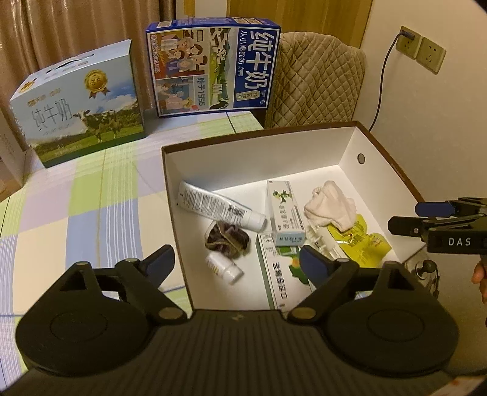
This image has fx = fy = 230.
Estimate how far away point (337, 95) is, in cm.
65.7
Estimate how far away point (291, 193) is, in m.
0.347
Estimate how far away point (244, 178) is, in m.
0.386
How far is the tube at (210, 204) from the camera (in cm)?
35.2
